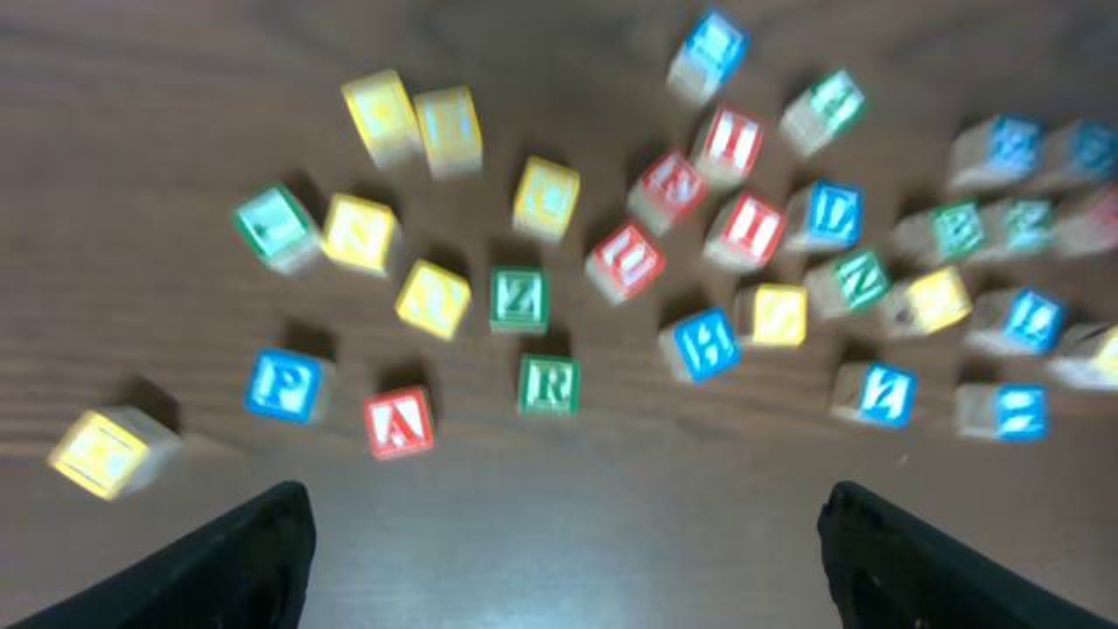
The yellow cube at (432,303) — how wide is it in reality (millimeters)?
34mm.
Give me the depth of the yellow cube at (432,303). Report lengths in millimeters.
291mm.
